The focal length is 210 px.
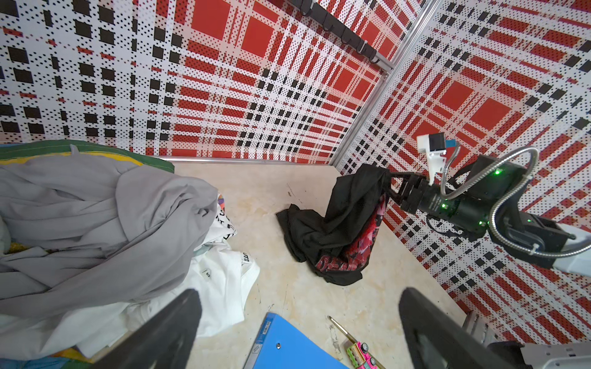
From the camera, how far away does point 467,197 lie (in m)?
0.364

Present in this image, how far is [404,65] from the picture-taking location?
0.810 meters

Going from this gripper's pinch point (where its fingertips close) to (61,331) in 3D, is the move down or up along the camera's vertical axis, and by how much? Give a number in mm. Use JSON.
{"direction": "down", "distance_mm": 98}

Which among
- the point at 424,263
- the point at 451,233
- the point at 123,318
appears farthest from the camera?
the point at 424,263

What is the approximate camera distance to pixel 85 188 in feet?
0.957

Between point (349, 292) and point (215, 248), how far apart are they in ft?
1.125

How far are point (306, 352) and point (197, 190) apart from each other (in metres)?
0.337

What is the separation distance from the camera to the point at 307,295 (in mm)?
455

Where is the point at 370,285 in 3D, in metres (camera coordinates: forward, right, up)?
(0.563, 0.193, -0.260)

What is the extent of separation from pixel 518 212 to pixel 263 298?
1.514ft

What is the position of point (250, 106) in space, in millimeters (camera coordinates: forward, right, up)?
(645, -154, 221)

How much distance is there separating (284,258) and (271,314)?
0.128 meters

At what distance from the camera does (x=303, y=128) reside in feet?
2.717

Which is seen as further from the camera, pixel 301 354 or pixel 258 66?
pixel 258 66

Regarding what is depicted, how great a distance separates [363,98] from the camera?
0.881 m

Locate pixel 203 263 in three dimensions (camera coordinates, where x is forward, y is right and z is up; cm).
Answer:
(34.6, -16.0, -12.5)

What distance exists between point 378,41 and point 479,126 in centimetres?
42.1

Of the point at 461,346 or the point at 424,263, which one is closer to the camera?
the point at 461,346

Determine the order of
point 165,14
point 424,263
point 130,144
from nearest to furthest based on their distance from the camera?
point 165,14 < point 130,144 < point 424,263

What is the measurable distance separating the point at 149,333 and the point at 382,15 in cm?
86.0

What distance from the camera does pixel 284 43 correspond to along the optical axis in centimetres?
56.4

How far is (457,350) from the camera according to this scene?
2.39 inches

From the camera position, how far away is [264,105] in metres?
0.669

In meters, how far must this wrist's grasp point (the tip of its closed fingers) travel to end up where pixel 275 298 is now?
0.368

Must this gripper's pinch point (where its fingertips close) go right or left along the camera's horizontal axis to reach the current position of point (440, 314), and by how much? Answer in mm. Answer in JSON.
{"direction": "right", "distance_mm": 51}

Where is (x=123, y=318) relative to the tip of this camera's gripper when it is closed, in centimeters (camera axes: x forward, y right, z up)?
(18.1, -23.3, -11.8)

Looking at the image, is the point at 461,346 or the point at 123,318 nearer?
the point at 461,346
